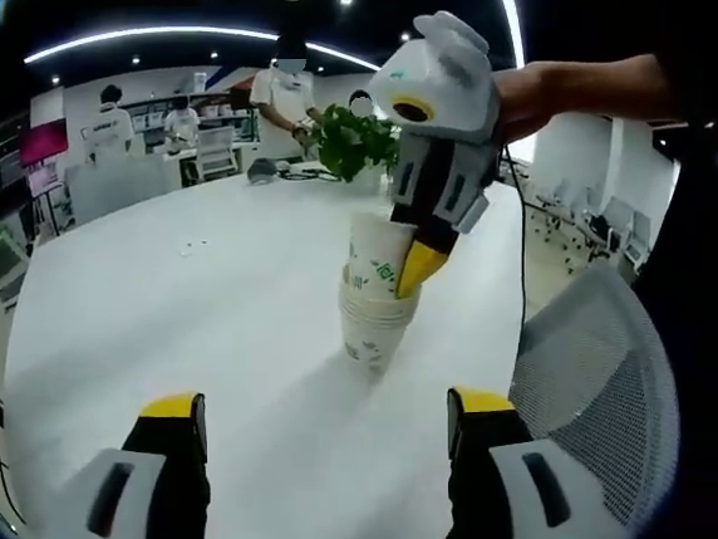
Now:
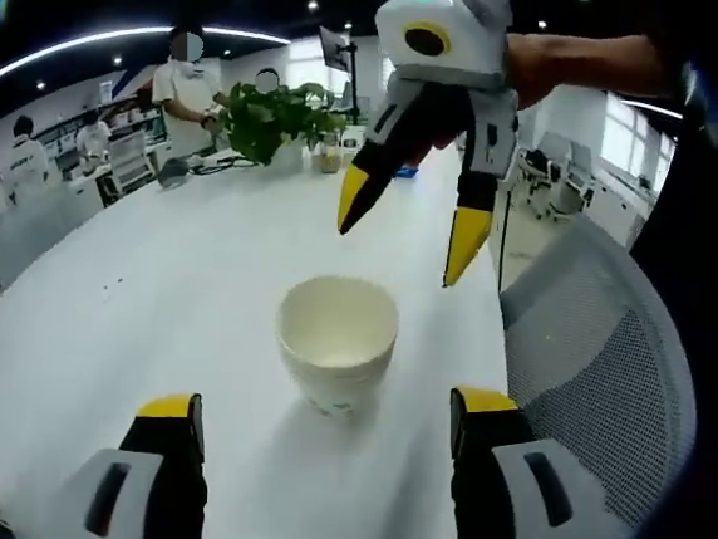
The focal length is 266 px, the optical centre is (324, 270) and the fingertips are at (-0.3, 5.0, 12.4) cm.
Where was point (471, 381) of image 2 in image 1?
[472, 385]
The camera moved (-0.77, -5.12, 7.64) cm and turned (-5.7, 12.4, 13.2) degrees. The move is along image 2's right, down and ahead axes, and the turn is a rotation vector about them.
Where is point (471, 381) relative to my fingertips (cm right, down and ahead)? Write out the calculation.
In image 1: (472, 385)
Lens distortion: too large to triangulate
Estimated depth ~ 23.0 cm
Right of the camera ~ 15.4 cm
Down from the camera ~ 11.6 cm
Offset = (right, down, depth) - fingertips = (15.4, 11.6, 23.0) - (-0.3, 5.0, 12.4) = (15.7, 6.6, 10.6) cm
Is that point where the fingertips would close? no
